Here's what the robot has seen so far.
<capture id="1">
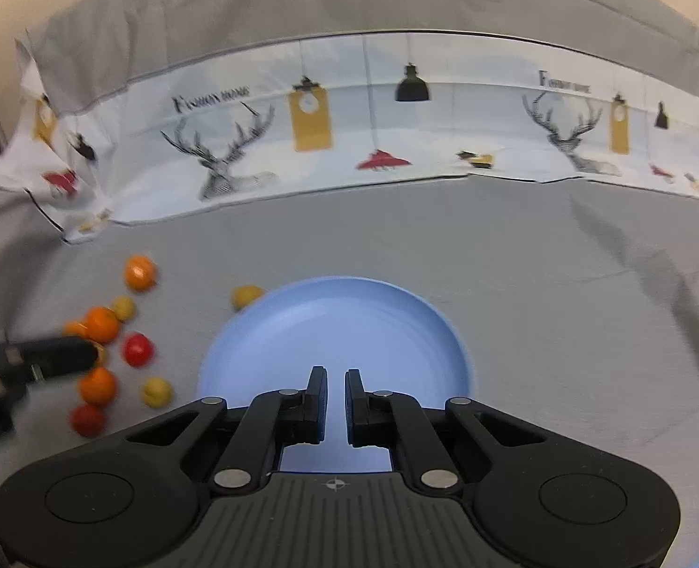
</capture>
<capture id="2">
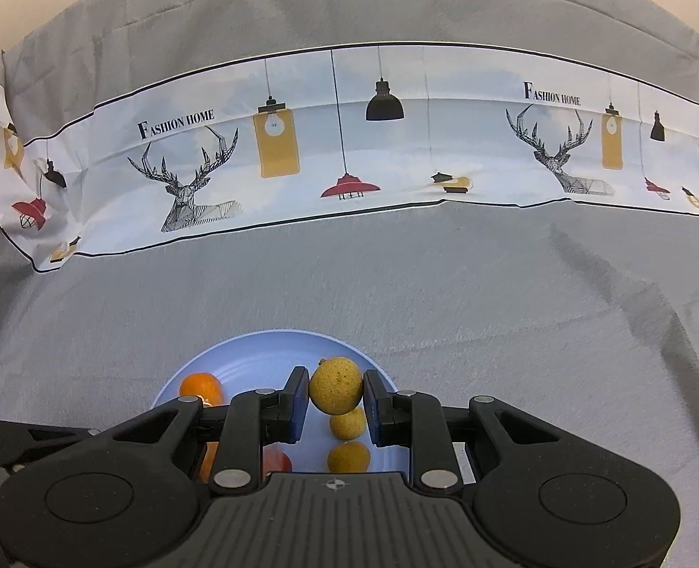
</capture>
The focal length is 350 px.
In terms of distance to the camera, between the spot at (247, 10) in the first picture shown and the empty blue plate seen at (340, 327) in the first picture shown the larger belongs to the spot at (247, 10) in the first picture shown.
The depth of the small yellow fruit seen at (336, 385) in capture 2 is 5.1 inches.
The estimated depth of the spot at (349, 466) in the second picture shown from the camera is 7.9 inches.
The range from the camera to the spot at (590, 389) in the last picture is 9.4 inches.
